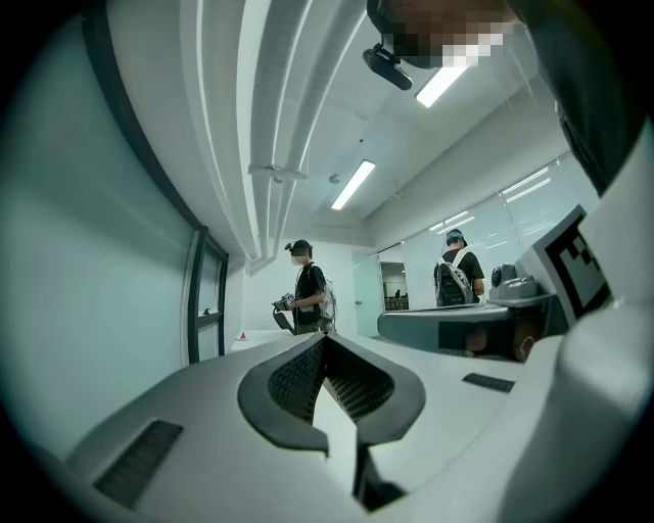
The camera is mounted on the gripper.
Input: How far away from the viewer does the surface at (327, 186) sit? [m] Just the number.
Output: 2.96
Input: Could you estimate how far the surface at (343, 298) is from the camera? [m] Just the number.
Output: 3.59
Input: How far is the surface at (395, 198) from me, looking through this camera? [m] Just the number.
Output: 3.41
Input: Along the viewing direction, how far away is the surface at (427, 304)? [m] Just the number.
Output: 2.68
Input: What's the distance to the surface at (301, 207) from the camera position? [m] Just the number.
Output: 3.60
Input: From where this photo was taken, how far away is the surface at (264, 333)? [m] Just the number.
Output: 1.63
